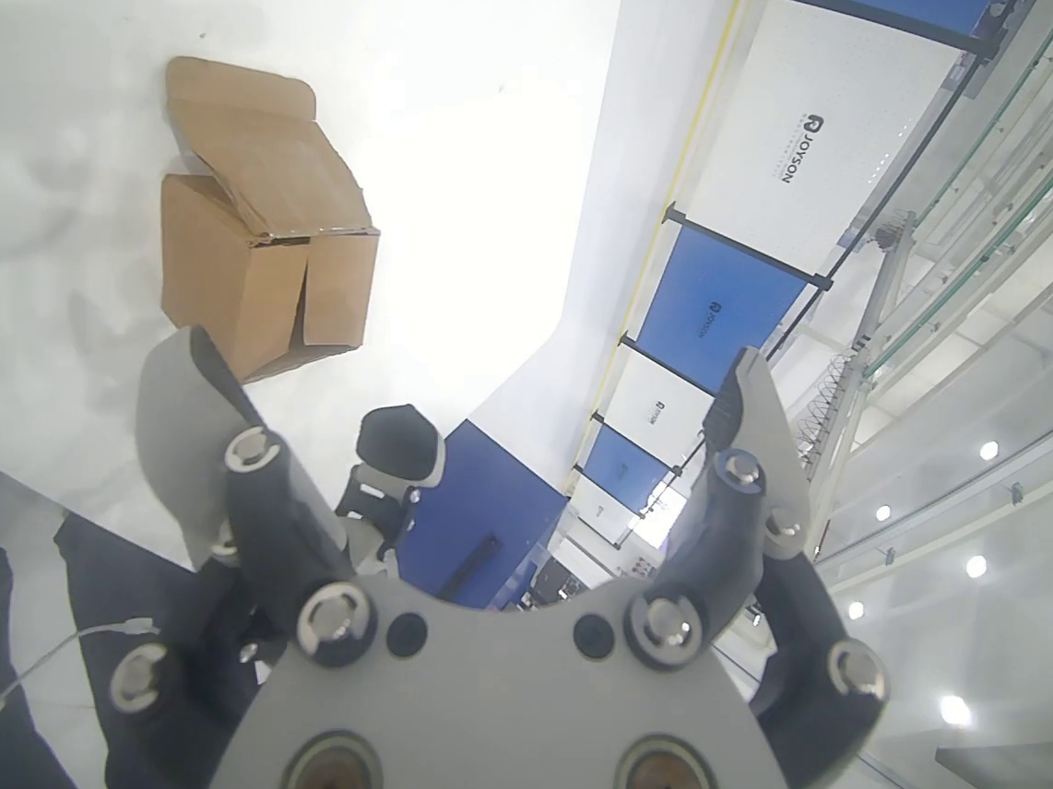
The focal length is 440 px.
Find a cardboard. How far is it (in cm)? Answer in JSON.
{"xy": [270, 241], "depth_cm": 20.2}
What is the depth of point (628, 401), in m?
4.662
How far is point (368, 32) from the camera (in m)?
0.260
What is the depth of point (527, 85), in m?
0.399
